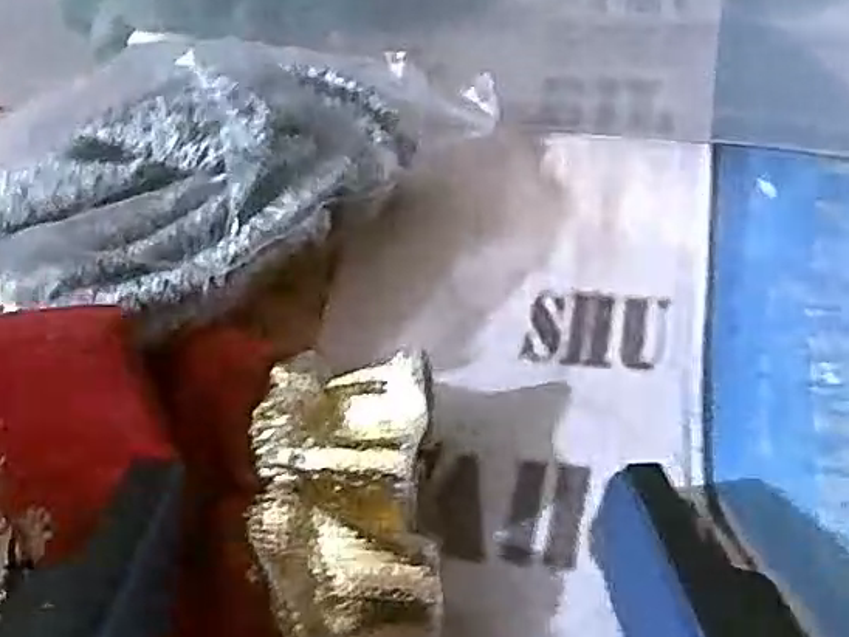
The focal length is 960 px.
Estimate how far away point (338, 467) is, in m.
0.118
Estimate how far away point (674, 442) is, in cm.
13.4
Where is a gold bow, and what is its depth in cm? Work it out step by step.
Location: (336, 540)
Endpoints: (250, 508), (415, 499)
Size in pixels = √((415 − 250)² + (508 − 499)²) = 165 px
True size ≈ 2.1 cm
Depth = focal length × true size / size in pixels = 960 × 2.1 / 165 = 12.2 cm
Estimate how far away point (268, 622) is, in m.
0.116
